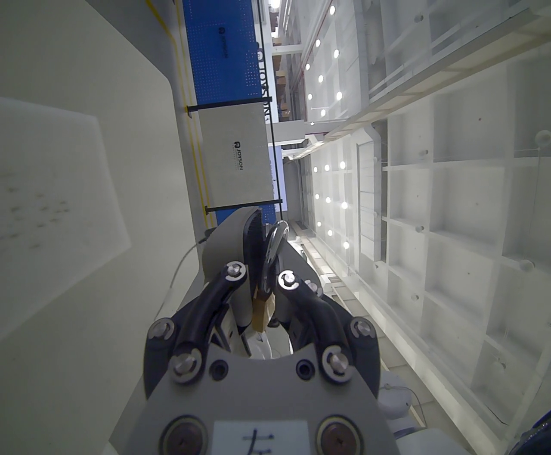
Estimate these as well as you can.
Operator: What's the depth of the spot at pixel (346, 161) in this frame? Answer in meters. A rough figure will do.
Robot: 6.1 meters
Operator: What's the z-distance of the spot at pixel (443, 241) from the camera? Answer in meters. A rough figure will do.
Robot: 3.8 meters
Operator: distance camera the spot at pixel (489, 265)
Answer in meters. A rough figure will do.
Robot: 3.1 meters
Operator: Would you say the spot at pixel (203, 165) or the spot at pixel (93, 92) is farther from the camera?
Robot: the spot at pixel (203, 165)
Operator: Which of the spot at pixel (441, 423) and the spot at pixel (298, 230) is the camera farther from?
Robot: the spot at pixel (298, 230)
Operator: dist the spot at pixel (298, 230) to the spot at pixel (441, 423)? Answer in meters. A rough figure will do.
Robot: 6.0 meters
